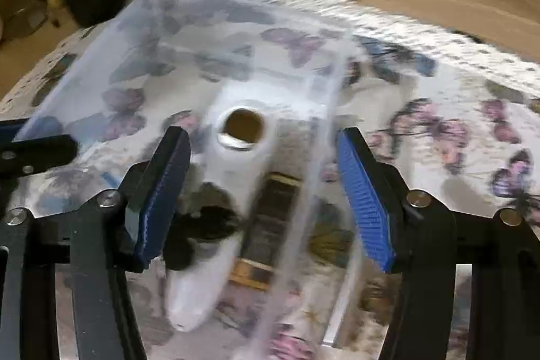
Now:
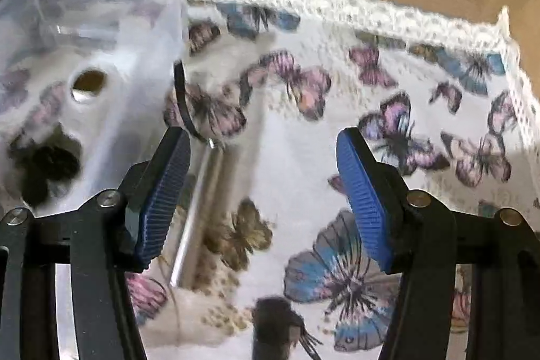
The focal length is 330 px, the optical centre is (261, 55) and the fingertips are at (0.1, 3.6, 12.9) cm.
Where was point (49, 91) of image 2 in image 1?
[172, 121]
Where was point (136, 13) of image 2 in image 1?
[271, 39]
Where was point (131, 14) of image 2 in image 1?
[264, 39]
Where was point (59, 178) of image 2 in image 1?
[209, 238]
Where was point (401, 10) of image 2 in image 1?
[524, 63]
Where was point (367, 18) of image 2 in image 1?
[496, 69]
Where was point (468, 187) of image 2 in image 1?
out of view
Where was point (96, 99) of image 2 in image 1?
[252, 147]
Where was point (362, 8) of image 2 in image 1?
[492, 58]
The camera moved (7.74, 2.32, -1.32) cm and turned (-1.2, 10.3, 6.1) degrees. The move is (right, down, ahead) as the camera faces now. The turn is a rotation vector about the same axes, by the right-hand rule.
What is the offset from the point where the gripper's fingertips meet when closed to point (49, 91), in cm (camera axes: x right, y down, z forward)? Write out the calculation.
In image 1: (172, 121)
Lens distortion: too large to triangulate
Depth ≈ 23.9 cm
Right of the camera ≈ -18.2 cm
Down from the camera ≈ 3.0 cm
Offset = (right, down, depth) - fingertips = (-18.2, 3.0, 23.9) - (0.1, 3.6, 12.9) = (-18.3, -0.6, 11.0) cm
Between the fingers? no
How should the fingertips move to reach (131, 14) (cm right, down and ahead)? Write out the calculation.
In image 1: (264, 39)
Lens distortion: too large to triangulate
Depth ≈ 25.8 cm
Right of the camera ≈ -10.8 cm
Down from the camera ≈ -3.5 cm
Offset = (right, down, depth) - fingertips = (-10.8, -3.5, 25.8) - (0.1, 3.6, 12.9) = (-10.9, -7.1, 12.9) cm
Between the fingers? no
